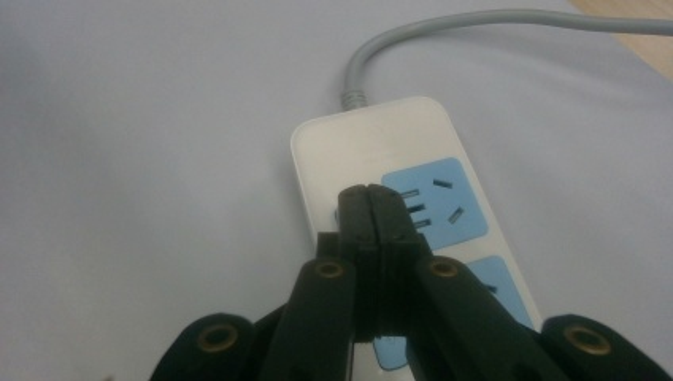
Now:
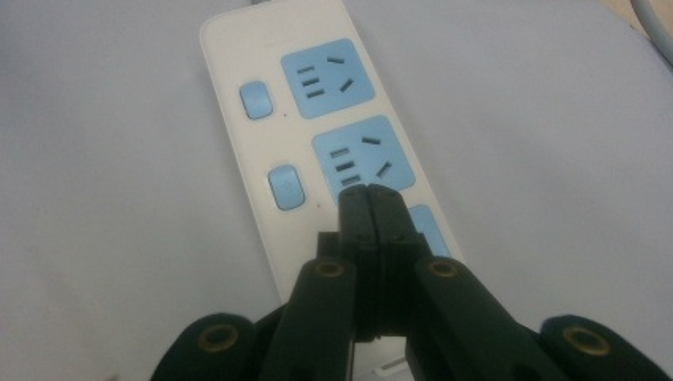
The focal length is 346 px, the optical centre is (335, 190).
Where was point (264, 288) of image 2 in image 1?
out of view
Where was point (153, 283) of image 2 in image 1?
out of view
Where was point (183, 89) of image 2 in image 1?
[259, 186]
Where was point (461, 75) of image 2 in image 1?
[561, 190]
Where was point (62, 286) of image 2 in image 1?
out of view
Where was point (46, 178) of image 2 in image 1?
[106, 281]
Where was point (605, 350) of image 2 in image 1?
on the gripper
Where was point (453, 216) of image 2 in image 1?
hidden
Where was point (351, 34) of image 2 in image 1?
[458, 152]
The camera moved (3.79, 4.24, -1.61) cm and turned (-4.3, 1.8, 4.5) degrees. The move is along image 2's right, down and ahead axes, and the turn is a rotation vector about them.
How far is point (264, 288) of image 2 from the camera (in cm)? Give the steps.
Same point in image 1: out of view, so can't triangulate
Depth ≈ 15.5 cm
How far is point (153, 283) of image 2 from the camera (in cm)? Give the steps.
Same point in image 1: out of view, so can't triangulate
Depth ≈ 15.4 cm
